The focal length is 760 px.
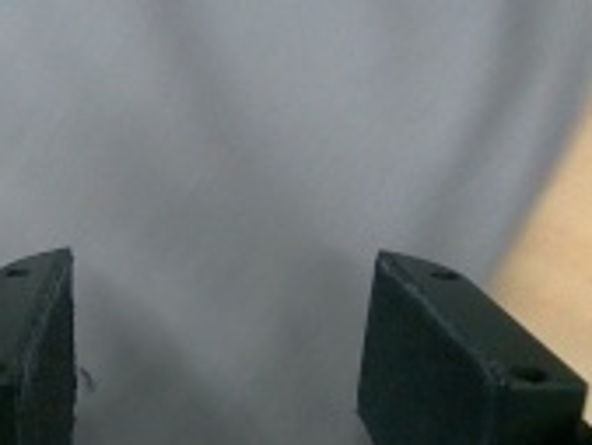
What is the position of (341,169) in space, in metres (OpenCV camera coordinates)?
(0.008, -0.009, 0.146)

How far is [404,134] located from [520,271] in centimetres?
3.3

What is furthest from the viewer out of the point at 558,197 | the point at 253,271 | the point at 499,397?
the point at 558,197

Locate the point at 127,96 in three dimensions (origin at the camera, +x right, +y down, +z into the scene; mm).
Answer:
(-33, -25, 148)

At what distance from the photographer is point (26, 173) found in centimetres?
13.6

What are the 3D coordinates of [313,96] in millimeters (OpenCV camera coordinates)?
(3, -24, 155)

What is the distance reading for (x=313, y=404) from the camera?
11.3 cm

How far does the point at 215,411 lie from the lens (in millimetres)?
112

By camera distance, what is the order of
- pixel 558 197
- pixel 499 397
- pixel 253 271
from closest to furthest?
pixel 499 397
pixel 253 271
pixel 558 197

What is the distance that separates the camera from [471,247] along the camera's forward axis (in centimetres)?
13.8

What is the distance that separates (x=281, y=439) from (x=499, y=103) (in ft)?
0.274

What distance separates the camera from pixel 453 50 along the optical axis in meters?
0.165

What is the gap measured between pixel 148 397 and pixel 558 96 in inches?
3.98

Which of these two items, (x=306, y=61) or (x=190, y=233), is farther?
(x=306, y=61)

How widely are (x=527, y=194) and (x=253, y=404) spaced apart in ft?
0.222

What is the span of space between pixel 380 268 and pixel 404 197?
0.037 meters

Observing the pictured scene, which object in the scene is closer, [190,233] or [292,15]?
[190,233]

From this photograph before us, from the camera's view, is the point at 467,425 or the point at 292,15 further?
the point at 292,15

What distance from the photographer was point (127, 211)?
134 mm

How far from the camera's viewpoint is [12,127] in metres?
0.142

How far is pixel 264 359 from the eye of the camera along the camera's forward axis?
11.8 cm

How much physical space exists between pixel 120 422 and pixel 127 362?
1.0 cm

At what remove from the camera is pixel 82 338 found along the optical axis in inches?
4.65
